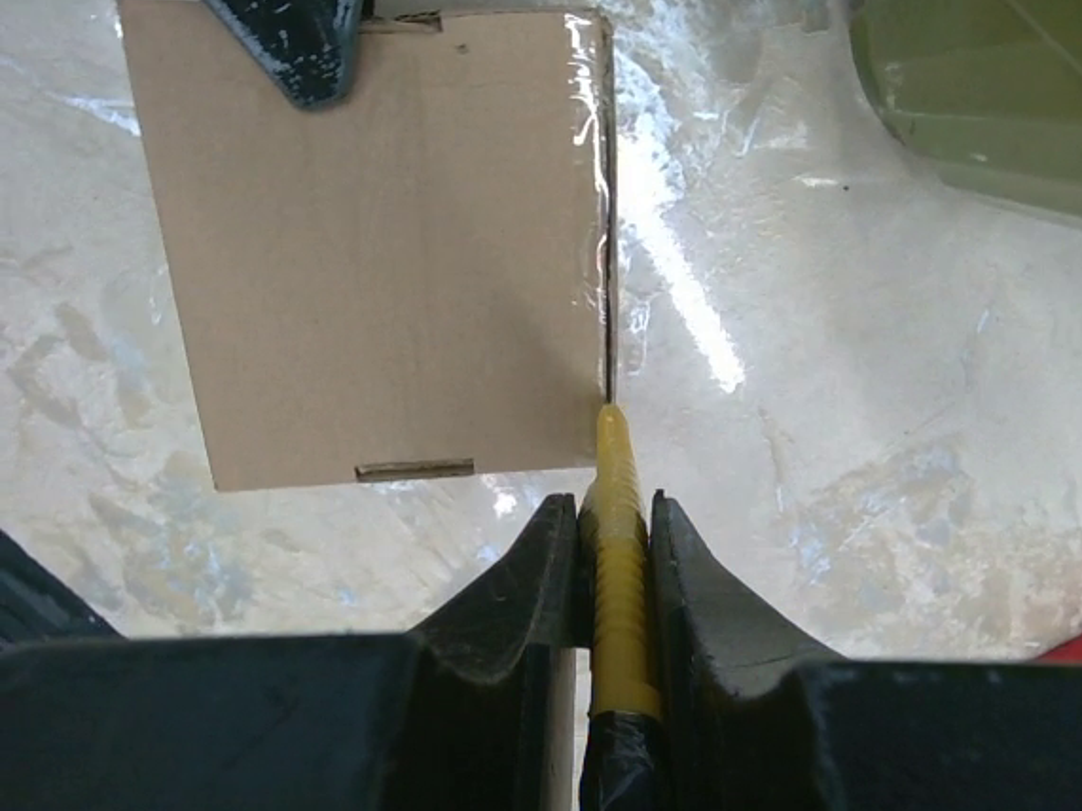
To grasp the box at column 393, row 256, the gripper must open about 10.1 cm.
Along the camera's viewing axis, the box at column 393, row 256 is 17.3 cm out.
